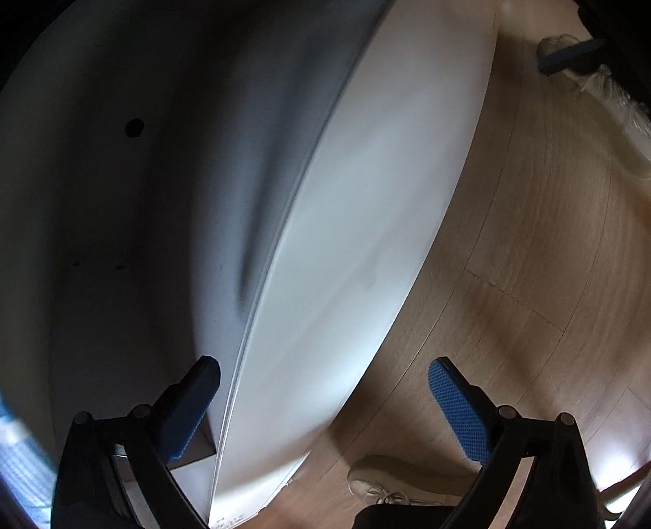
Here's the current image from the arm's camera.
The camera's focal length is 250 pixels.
How much deeper does the spot at pixel [471, 339] sit in the image than the spot at pixel [514, 214]?
36 millimetres.
How much deeper does the spot at pixel [370, 487] sit in the image than the spot at pixel [501, 404]?
83 millimetres.
How much deeper does the spot at pixel [347, 472] sit in the image than the spot at pixel [453, 315]?
101 millimetres.
From the camera, how far is the spot at pixel [422, 298]?
287 millimetres.
What's the length of the vector from the spot at pixel [347, 472] to the spot at pixel [422, 298]?
353 millimetres.
